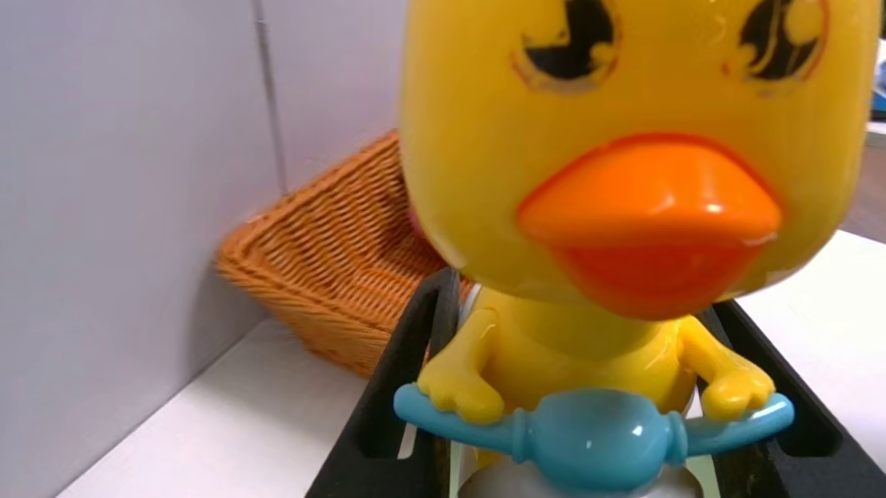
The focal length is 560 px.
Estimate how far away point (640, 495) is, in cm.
9.0
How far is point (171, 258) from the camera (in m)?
0.322
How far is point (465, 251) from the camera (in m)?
0.079
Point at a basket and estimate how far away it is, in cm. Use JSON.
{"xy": [327, 256], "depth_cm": 43.0}
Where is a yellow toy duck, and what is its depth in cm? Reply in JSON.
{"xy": [634, 120], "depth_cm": 6.4}
